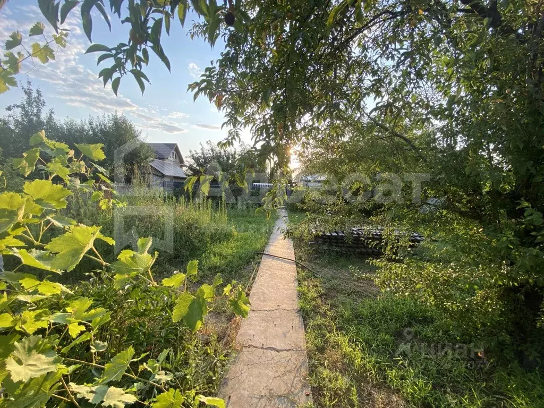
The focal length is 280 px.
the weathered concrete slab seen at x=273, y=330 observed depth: 3.52 m
